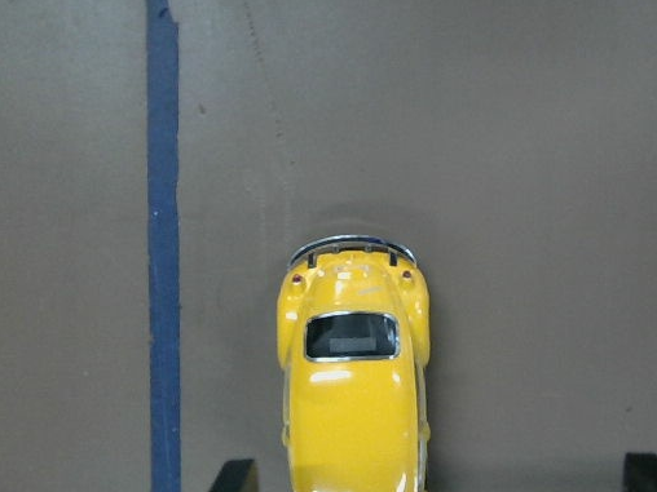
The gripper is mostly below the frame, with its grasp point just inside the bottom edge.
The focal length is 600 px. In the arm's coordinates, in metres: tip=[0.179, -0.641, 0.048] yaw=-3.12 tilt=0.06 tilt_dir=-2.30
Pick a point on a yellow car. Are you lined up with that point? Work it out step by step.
Yellow car: pixel (353, 305)
Spot straight below the gripper: (429, 444)
Error right in the image ≈ -0.022 m
Error up in the image ≈ 0.043 m
Image right, in the arm's axes = (cos(yaw), sin(yaw)) = (cos(-3.12), sin(-3.12)) = (-1.000, -0.022)
Image up, in the arm's axes = (-sin(yaw), cos(yaw)) = (0.022, -1.000)
Move = error right × image right + error up × image up = -0.022 × (-1.000, -0.022) + 0.043 × (0.022, -1.000) = (0.023, -0.043) m
Goal = tip + move = (0.179, -0.641) + (0.023, -0.043) = (0.202, -0.684) m
Distance to move = √(0.023² + (-0.043)²) = 0.049 m
Lined up (within 0.02 m)? 0.049 ≥ 0.02, so no
